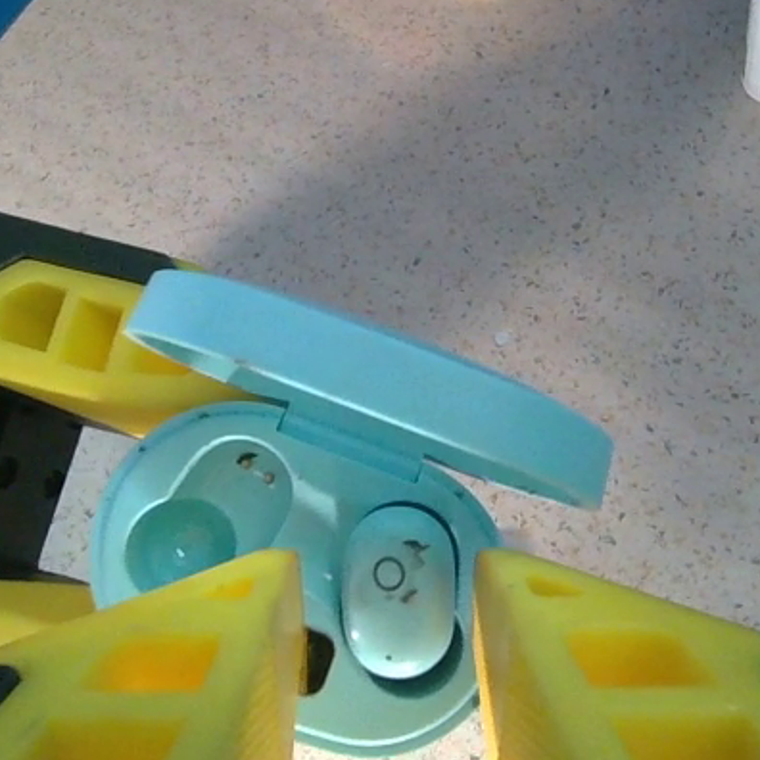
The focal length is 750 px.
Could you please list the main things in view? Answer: In view are an open teal case holding an earbud, yellow gripper fingers, a yellow and black object at the left, and a speckled surface.
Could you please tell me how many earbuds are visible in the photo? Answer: There is one earbud visible.
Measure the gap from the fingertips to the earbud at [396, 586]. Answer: 0.9 centimetres
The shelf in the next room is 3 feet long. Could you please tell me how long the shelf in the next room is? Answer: The shelf in the next room is 3 feet long.
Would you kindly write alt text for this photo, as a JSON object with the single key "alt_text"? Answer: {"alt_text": "An open teal earbud case with one earbud inside and one empty slot, on a speckled surface near yellow gripper fingers."}
